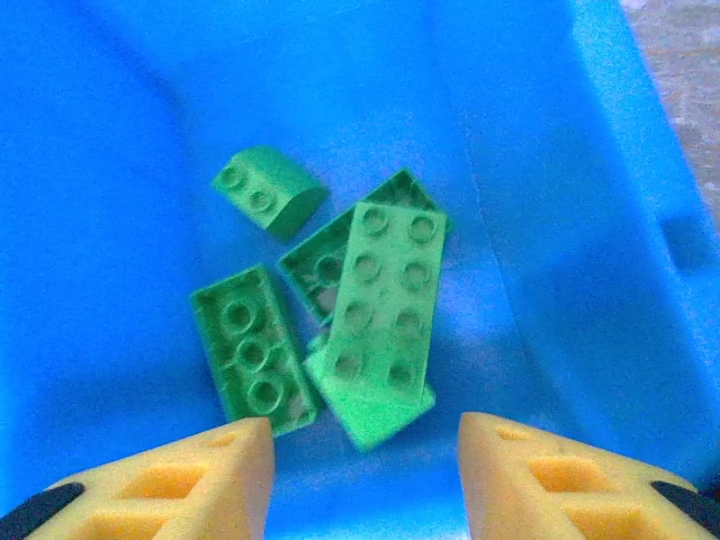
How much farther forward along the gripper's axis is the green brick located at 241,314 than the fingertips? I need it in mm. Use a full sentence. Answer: Measured along the approach axis, the fingertips are short of the green brick located at 241,314 by 85 mm.
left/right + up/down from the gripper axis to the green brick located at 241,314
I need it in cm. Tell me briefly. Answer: It's 5.0 cm to the left and 2.1 cm down.
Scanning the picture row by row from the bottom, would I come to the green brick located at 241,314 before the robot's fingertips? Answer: No.
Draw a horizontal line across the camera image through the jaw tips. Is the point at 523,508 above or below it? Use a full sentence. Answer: The point at 523,508 appears below the jaw tips in the camera image.
